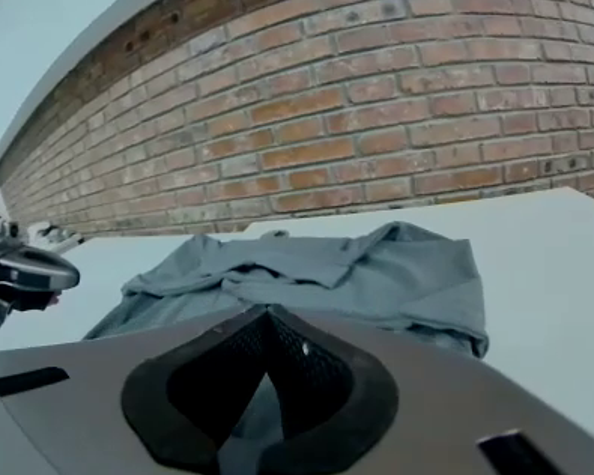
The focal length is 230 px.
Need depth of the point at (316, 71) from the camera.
About 42.9 centimetres from the camera.

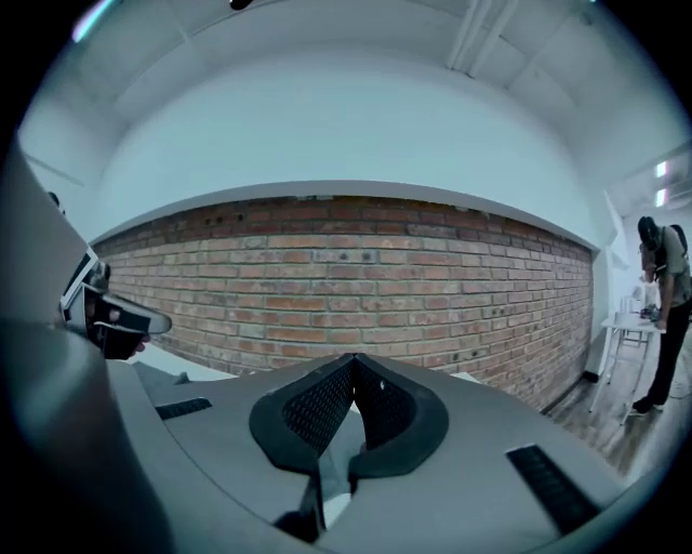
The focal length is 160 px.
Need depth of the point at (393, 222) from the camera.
About 61.9 centimetres from the camera.

